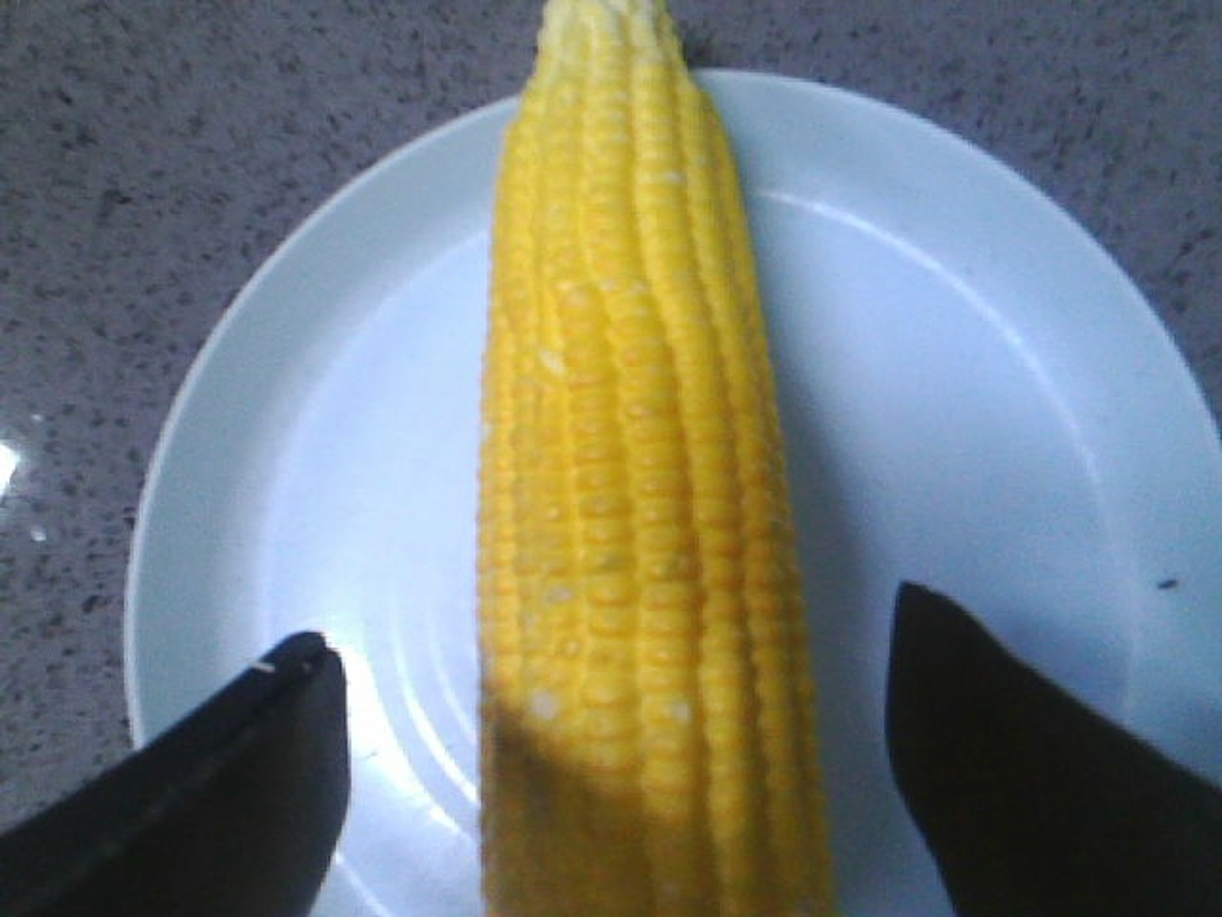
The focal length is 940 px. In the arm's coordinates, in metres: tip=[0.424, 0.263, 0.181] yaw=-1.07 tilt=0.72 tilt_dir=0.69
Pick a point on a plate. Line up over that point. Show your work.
Plate: pixel (1003, 434)
Where the gripper would land: (638, 699)
Offset right in the image: about 0.060 m
Offset up in the image: about 0.047 m
Image right, in the arm's axes = (cos(yaw), sin(yaw)) = (cos(-1.07), sin(-1.07)) = (0.480, -0.877)
Image up, in the arm's axes = (-sin(yaw), cos(yaw)) = (0.877, 0.480)
Move = offset right * image right + offset up * image up = 0.060 * (0.480, -0.877) + 0.047 * (0.877, 0.480) = (0.070, -0.030) m
New position = tip + move = (0.424, 0.263) + (0.070, -0.030) = (0.494, 0.233) m
Distance to move = sqrt(0.070^2 + (-0.030)^2) = 0.076 m
Already lined up (within 0.02 m)? 0.076 >= 0.02, so no
